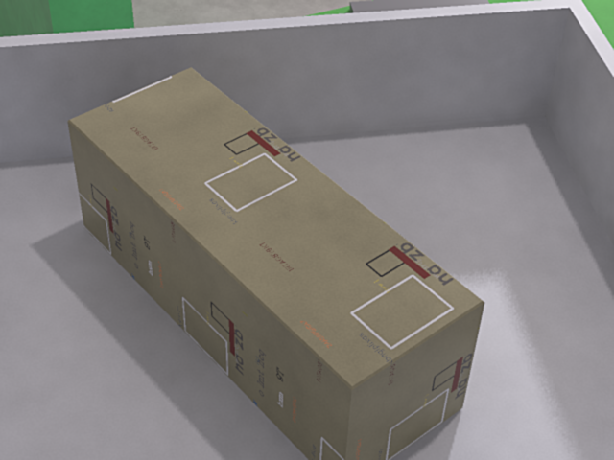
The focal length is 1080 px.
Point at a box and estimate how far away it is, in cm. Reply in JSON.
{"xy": [275, 270], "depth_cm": 42.5}
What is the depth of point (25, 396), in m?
0.463
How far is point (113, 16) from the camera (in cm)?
158.8
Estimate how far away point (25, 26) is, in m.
1.798
